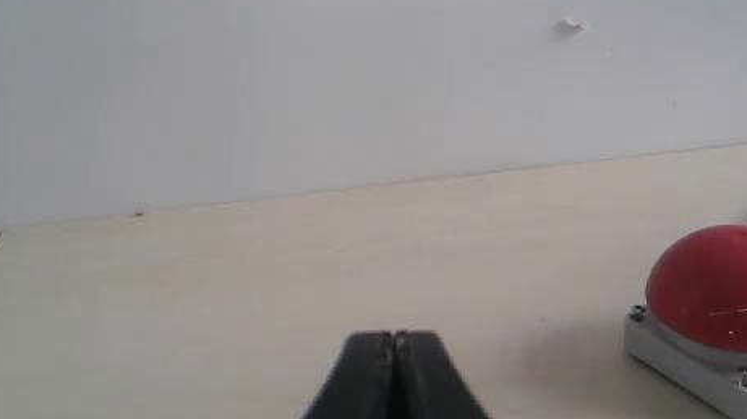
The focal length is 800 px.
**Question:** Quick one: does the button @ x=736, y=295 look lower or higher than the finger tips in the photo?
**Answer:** In the photo, the button @ x=736, y=295 appears higher than the finger tips.

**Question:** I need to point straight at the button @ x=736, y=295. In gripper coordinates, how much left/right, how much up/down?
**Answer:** Go 0.171 m right and 0.123 m down.

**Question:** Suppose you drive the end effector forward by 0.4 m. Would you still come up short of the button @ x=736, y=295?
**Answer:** no

